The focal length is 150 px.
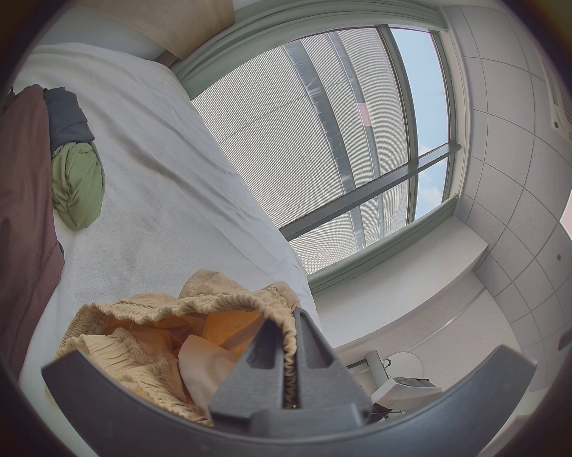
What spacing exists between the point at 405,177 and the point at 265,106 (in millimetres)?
1495

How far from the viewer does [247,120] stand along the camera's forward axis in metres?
0.928

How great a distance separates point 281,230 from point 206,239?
1183mm

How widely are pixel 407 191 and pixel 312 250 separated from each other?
136.1cm

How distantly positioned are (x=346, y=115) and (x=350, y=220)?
1009 mm

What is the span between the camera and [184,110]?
1.797 feet

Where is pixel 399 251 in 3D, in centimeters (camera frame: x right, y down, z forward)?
(161.5, 32.8, 188.4)

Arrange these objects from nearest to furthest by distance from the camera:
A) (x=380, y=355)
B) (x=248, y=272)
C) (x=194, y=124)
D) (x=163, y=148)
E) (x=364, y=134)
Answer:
(x=163, y=148) → (x=248, y=272) → (x=194, y=124) → (x=364, y=134) → (x=380, y=355)

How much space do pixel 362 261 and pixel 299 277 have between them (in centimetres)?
104.2

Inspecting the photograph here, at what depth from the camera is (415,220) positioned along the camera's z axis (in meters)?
1.710

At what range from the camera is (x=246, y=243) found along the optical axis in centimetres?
61.4

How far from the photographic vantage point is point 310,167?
125.0 centimetres

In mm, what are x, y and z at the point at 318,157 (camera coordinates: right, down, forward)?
(278, -595, 1208)

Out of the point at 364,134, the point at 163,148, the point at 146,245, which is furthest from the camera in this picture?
the point at 364,134

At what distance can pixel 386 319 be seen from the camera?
4.912 ft

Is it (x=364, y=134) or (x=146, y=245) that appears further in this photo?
(x=364, y=134)

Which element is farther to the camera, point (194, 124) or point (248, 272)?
point (194, 124)

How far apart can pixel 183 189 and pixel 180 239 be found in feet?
0.532

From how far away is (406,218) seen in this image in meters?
1.808

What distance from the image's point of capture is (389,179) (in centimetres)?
136.3

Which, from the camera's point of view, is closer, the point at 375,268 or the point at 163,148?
the point at 163,148

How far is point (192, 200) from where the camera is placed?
393 millimetres

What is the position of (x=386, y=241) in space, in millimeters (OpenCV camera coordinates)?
(1272, 166, 1727)
